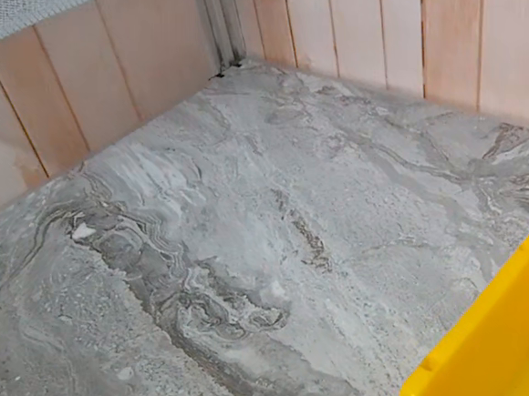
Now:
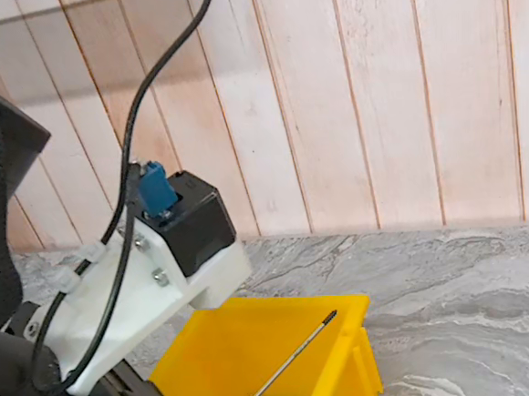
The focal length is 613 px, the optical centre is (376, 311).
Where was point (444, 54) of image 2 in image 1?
out of view
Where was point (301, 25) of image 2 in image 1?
out of view
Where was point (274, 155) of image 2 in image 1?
out of view
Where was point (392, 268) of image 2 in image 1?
out of view
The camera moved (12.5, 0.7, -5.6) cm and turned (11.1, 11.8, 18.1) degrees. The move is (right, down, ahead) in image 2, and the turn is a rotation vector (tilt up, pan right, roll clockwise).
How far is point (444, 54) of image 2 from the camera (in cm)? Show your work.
Same point in image 1: out of view, so can't triangulate
Depth by eye ≈ 52.7 cm
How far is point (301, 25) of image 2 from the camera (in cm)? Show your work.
Same point in image 1: out of view, so can't triangulate
Depth by eye ≈ 54.9 cm
